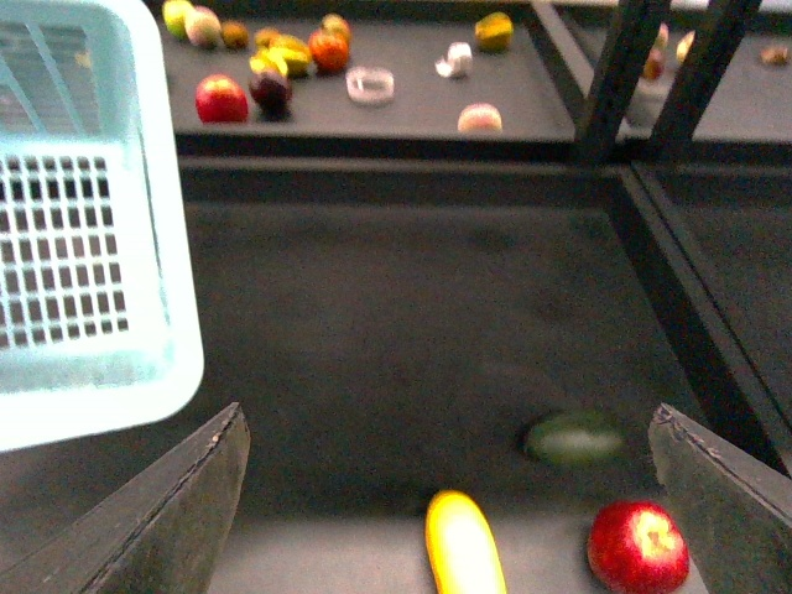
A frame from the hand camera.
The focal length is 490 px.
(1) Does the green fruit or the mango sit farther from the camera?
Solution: green fruit
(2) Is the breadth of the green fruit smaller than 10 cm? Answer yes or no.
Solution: Yes.
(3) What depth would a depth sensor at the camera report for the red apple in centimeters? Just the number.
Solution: 39.6
